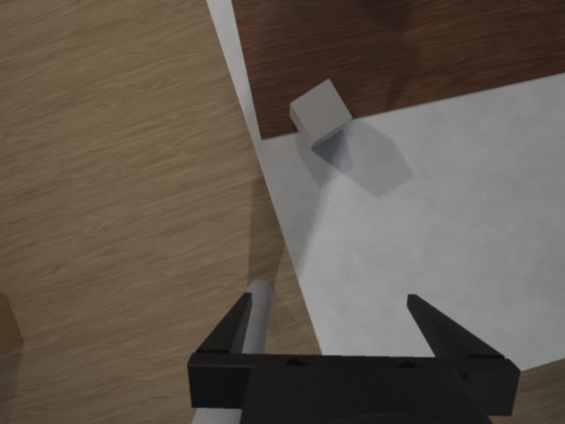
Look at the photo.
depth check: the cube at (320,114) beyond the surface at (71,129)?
no
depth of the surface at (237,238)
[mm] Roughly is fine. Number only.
1004
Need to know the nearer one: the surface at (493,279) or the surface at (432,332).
surface at (432,332)
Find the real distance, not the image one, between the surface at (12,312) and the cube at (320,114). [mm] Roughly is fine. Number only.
1341
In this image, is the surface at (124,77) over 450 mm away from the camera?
yes
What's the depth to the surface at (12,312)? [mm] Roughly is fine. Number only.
1029
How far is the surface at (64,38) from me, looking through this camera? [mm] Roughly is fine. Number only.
973
